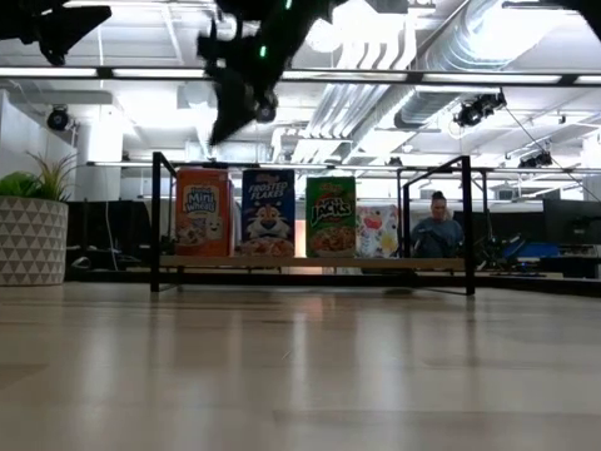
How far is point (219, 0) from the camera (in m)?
0.521
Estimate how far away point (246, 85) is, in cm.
44.0
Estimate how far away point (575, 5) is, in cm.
43.3
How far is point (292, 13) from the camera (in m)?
0.471
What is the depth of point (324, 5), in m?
0.465
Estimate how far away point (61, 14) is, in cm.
48.8
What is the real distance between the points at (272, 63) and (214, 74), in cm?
8.8
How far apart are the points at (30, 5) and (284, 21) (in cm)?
28.3
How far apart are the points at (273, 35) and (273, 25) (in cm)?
1.1
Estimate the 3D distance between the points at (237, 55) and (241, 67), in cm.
1.4
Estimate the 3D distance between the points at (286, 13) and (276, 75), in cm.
6.9
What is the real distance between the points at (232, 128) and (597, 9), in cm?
40.1
